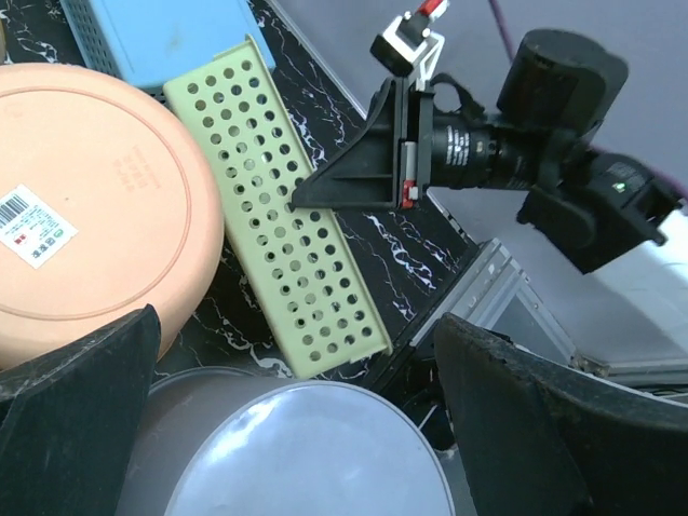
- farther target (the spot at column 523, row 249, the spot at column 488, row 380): spot at column 523, row 249
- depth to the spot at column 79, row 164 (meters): 0.275
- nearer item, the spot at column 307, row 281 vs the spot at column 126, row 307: spot at column 126, row 307
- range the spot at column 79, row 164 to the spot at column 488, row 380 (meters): 0.271
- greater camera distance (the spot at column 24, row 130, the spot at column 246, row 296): spot at column 246, row 296
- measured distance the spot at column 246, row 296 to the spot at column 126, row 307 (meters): 0.298
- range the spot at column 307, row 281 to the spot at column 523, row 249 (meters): 0.521
